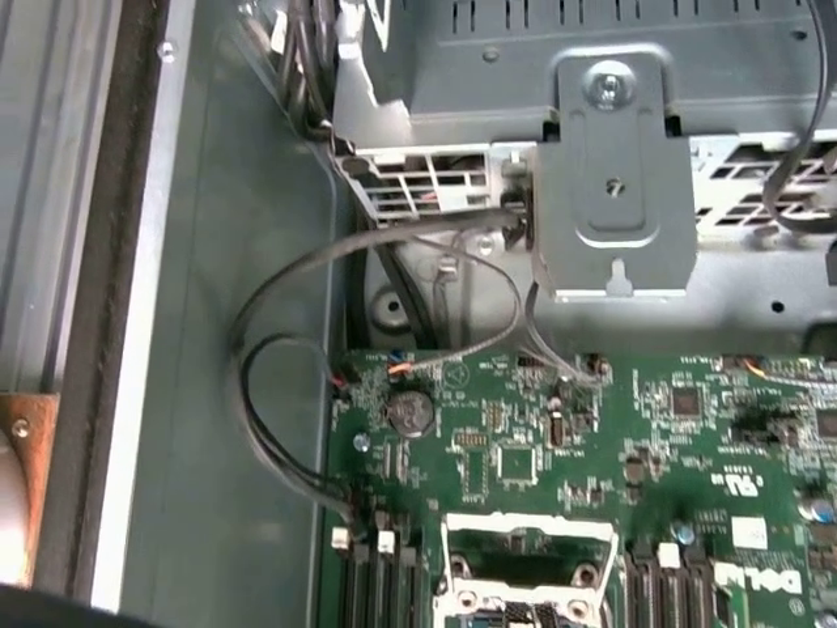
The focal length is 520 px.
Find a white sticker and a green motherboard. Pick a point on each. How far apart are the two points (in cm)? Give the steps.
White sticker: pixel (748, 529), depth ≈ 20.7 cm
Green motherboard: pixel (701, 454), depth ≈ 21.3 cm
Difference in the image plane ≈ 3.3 cm
Depth difference = 21.3 − 20.7 = 0.6 cm
Distance = √(difference in the image plane² + depth difference²) = √(3.3² + 0.6²) = 3.4 cm
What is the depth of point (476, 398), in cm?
22.9
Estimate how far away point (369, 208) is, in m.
0.225
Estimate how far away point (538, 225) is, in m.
0.164
